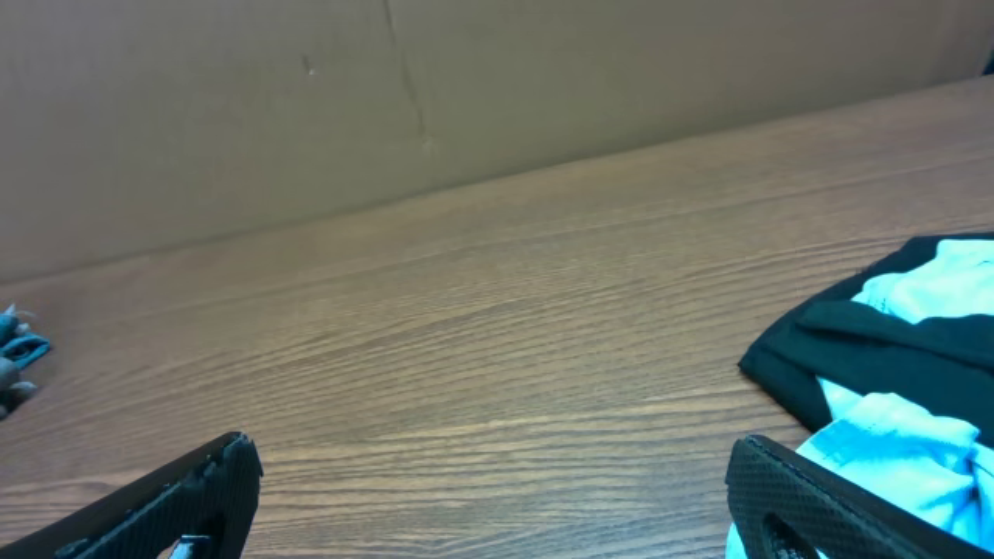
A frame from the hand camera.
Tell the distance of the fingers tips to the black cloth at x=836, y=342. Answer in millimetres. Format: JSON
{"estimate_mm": 264}
